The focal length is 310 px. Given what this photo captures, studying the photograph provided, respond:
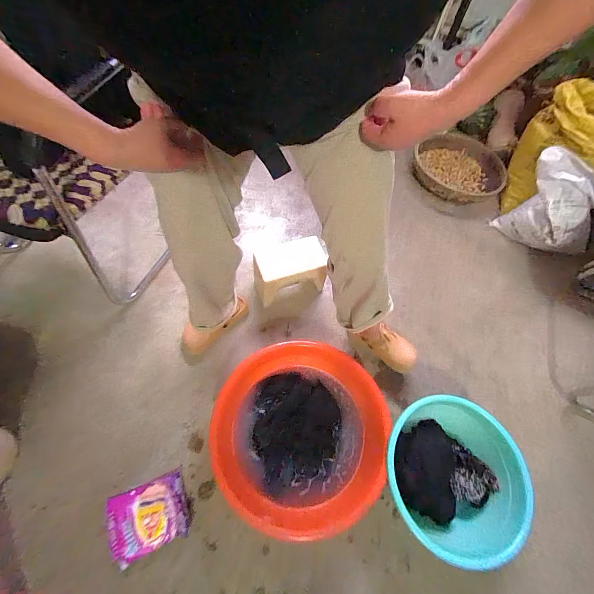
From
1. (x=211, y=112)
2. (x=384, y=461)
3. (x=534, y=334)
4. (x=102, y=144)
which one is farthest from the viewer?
(x=534, y=334)

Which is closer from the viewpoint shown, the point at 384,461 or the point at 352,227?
the point at 352,227

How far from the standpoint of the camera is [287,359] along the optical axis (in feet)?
3.079

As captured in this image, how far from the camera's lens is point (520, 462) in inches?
31.06

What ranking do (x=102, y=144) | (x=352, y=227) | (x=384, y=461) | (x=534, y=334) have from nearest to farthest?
(x=102, y=144), (x=352, y=227), (x=384, y=461), (x=534, y=334)

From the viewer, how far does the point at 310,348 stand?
0.950 m

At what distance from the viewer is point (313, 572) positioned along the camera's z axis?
77.7cm

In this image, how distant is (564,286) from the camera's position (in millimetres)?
1223

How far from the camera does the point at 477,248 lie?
4.477 feet

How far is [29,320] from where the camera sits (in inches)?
43.74

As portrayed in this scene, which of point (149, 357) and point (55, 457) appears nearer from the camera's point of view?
point (55, 457)

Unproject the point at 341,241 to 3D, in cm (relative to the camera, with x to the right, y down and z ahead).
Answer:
(8.9, -11.1, 61.9)

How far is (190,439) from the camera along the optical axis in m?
0.886

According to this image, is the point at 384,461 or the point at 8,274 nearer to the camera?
the point at 384,461

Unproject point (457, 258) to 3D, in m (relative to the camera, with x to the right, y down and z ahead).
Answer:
(0.700, -0.167, 1.351)

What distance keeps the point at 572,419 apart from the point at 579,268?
1.887 feet

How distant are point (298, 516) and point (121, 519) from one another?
438mm

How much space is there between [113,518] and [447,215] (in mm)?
1642

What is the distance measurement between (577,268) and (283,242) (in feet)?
3.801

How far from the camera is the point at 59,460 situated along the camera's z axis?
829 millimetres

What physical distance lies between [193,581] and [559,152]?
5.723 feet

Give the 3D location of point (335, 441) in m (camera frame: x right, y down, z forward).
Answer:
(0.109, 0.413, 0.883)

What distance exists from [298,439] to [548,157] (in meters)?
1.352
